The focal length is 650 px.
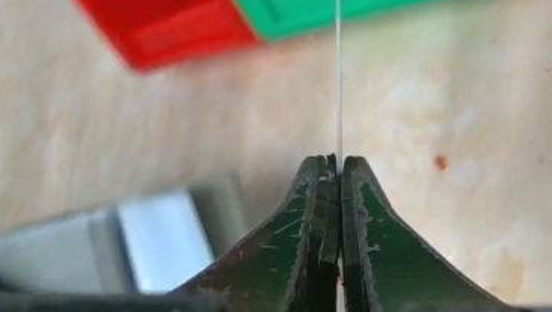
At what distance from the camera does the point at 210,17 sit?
0.34m

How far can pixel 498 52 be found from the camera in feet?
0.84

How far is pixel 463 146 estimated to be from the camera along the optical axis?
0.26m

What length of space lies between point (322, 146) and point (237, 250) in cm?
23.1

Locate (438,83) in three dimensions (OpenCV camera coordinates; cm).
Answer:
(7.1, -3.1, 27.7)

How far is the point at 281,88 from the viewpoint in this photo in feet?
1.15

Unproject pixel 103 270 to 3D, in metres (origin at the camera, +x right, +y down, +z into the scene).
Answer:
(-0.078, 0.052, 0.321)

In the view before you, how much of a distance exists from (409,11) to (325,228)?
21.4 centimetres

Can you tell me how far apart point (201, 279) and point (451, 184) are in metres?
0.20

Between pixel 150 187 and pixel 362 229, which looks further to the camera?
pixel 150 187

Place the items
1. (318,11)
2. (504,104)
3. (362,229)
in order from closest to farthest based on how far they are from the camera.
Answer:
(362,229), (504,104), (318,11)

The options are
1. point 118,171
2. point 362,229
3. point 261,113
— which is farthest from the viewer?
point 118,171

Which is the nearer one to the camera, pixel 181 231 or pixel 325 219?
pixel 325 219

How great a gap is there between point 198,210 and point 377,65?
10.5 centimetres

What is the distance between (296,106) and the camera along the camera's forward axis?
0.34 m

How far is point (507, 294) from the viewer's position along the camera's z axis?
24.3cm

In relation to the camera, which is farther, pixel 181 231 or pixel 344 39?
pixel 344 39

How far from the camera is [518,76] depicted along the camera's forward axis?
0.25 meters

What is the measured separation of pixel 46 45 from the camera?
584 mm

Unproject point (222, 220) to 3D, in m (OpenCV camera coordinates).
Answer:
(-0.023, 0.029, 0.307)

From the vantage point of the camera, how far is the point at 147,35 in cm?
37.9

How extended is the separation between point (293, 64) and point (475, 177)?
128 mm

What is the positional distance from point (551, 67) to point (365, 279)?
0.623 feet
